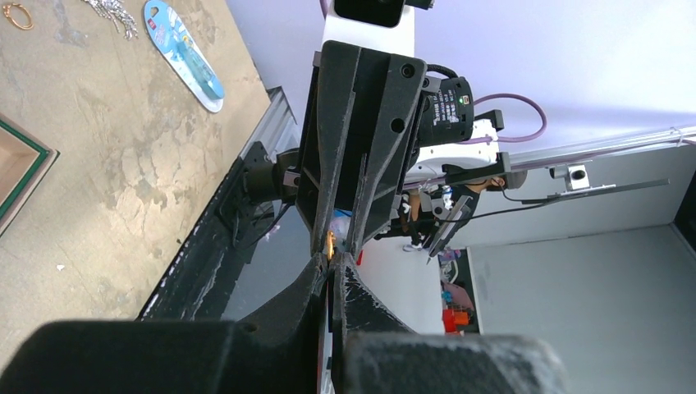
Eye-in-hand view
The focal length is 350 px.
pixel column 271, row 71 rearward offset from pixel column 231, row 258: 24.3 cm
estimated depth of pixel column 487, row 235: 314.4 cm
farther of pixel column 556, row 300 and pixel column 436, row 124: Pixel column 556, row 300
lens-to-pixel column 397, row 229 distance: 166.5 cm
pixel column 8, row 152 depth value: 24.9 cm
